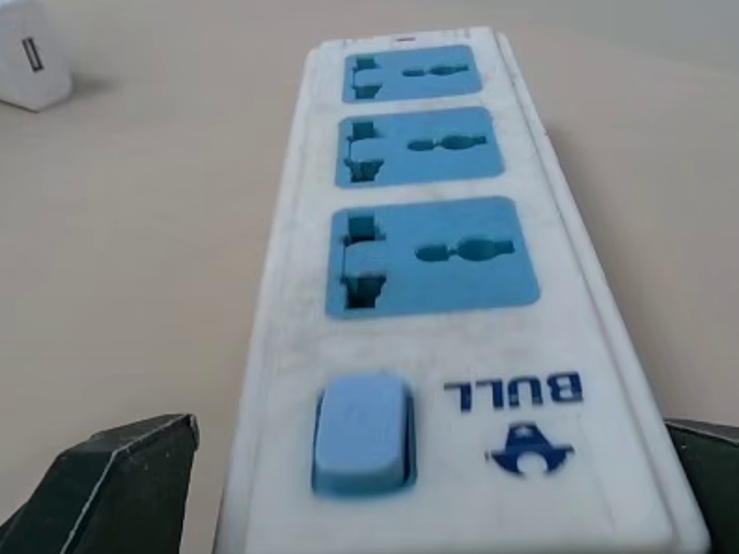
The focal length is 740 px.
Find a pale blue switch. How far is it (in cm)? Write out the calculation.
Pixel: (362, 422)
Edge pixels: (315, 433), (409, 436)
Size in pixels = sqrt((409 - 315)^2 + (436 - 433)^2) = 94 px
True size ≈ 1.1 cm
Depth = focal length * true size / size in pixels = 740 * 1.1 / 94 = 8.7 cm
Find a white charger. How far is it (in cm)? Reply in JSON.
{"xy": [2, 45], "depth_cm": 25.1}
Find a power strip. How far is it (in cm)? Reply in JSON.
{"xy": [458, 498], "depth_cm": 8.3}
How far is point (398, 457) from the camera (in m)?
0.085
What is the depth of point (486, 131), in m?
0.150
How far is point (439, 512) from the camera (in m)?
0.082
